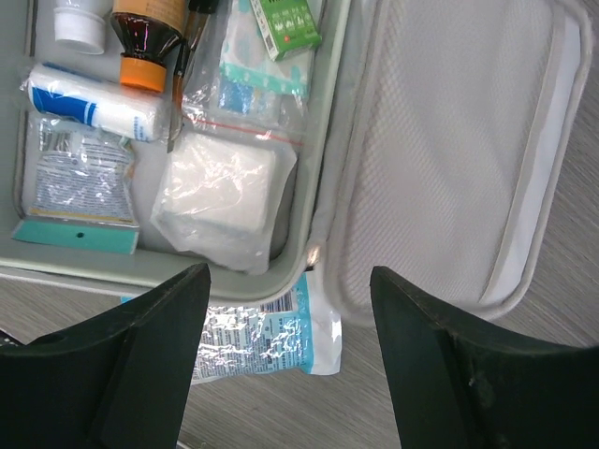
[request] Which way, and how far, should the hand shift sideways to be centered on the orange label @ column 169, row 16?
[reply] Left: 79 mm.
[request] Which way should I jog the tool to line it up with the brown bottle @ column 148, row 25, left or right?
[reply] Left.
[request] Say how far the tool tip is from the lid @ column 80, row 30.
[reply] 226 mm.
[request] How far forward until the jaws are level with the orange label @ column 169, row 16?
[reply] 177 mm.
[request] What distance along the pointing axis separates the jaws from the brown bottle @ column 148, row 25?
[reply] 166 mm.
